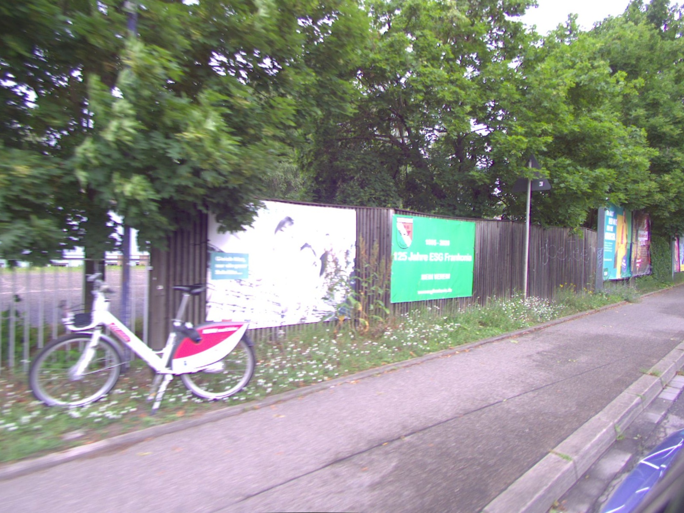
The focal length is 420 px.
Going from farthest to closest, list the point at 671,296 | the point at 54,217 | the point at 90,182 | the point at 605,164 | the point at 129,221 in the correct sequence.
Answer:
the point at 671,296, the point at 605,164, the point at 54,217, the point at 129,221, the point at 90,182

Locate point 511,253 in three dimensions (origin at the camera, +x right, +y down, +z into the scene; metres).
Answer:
(3.85, -0.07, 9.99)

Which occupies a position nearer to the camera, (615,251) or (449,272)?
(449,272)

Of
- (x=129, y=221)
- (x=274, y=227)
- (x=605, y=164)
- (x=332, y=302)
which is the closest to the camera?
(x=129, y=221)

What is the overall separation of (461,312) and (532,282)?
12.1ft

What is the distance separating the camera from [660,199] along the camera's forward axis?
14.1 m

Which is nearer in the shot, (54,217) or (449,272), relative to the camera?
(54,217)

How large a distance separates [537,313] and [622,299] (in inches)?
227

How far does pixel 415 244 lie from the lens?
777 centimetres

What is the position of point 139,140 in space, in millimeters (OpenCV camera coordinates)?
(-1700, -938, 3438)

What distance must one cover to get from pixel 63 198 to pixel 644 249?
20.4 m

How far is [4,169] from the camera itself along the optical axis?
129 inches

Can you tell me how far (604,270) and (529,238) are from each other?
241 inches

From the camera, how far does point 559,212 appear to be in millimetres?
9999

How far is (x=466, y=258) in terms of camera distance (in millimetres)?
8772

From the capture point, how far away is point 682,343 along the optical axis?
274 inches

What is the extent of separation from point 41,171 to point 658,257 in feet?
74.0

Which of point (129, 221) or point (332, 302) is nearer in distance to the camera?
point (129, 221)

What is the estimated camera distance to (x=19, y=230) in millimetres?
3338

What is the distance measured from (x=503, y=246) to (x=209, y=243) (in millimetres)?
6996

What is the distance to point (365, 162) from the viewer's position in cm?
969

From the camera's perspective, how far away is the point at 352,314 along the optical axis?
266 inches

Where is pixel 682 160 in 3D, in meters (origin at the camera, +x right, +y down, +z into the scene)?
(10.75, -2.95, 14.22)
